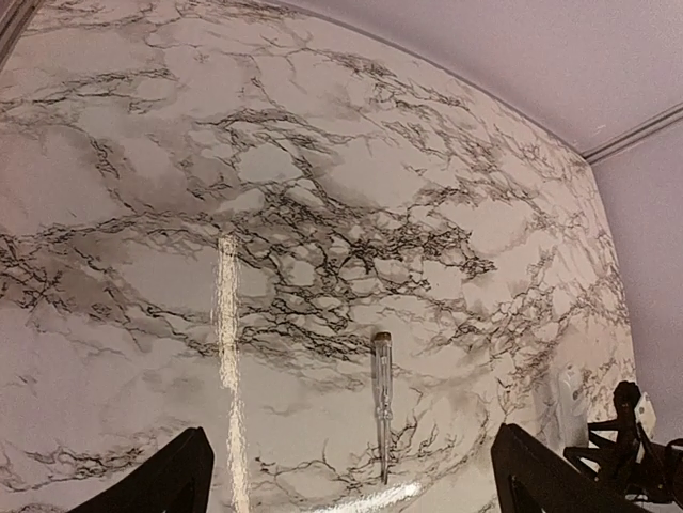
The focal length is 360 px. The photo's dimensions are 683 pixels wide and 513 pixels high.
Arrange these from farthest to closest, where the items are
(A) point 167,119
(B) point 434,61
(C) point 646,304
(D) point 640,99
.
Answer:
(C) point 646,304
(D) point 640,99
(B) point 434,61
(A) point 167,119

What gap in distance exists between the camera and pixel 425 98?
17.52 inches

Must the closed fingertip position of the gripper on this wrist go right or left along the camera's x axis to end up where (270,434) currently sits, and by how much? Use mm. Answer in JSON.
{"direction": "left", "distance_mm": 57}

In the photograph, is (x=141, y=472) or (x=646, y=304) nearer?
(x=141, y=472)

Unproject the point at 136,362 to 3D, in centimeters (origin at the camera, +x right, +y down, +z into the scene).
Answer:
(-14.0, 6.5, 20.4)

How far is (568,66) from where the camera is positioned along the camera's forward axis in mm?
507

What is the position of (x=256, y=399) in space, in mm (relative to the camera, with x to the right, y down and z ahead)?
(-65, 96, 239)

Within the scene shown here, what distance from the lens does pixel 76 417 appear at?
0.172m

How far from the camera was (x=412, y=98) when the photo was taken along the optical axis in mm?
430

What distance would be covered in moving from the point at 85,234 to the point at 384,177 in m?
0.279

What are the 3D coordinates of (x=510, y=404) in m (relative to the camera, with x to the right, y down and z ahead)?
(0.190, 0.164, 0.371)

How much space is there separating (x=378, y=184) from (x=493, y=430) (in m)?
0.293

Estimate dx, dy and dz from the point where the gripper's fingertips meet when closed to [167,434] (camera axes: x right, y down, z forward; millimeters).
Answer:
(-122, 60, 108)

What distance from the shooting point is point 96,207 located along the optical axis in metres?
0.214

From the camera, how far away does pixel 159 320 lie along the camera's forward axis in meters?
0.221

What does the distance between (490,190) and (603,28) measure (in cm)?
37.4

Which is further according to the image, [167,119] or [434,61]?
[434,61]

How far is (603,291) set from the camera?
0.608 metres

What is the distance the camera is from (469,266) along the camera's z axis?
391 millimetres

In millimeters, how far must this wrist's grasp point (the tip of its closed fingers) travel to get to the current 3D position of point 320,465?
185

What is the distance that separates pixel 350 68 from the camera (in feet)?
1.270

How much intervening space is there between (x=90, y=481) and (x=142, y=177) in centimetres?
22.0

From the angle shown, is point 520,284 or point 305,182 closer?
point 305,182

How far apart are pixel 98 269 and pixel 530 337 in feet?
1.548

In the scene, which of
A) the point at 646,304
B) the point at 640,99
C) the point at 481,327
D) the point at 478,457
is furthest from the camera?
the point at 646,304

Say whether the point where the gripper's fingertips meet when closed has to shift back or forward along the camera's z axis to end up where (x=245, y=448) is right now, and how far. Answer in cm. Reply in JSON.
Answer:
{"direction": "forward", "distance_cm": 13.1}

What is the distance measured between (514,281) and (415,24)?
1.280ft
